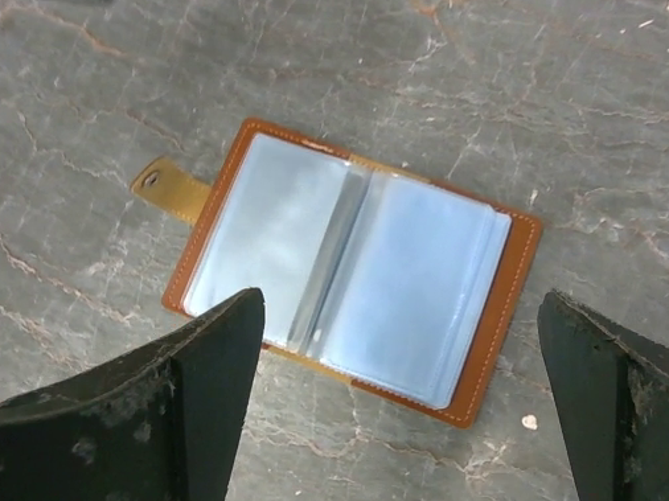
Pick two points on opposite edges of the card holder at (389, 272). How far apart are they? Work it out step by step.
True size ≈ 18.3 cm
Edges: (133, 182), (506, 325)
Size in the image = √((506 − 133)² + (325 − 182)²) = 399 px
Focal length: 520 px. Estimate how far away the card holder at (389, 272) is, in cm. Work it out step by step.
Distance = focal length × true size / size in the image = 520 × 18.3 / 399 = 23.8 cm
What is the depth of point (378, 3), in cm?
28.0
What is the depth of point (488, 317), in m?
0.238
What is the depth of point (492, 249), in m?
0.242
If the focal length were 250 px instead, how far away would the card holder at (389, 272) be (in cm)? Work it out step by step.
Distance = focal length × true size / size in the image = 250 × 18.3 / 399 = 11.5 cm
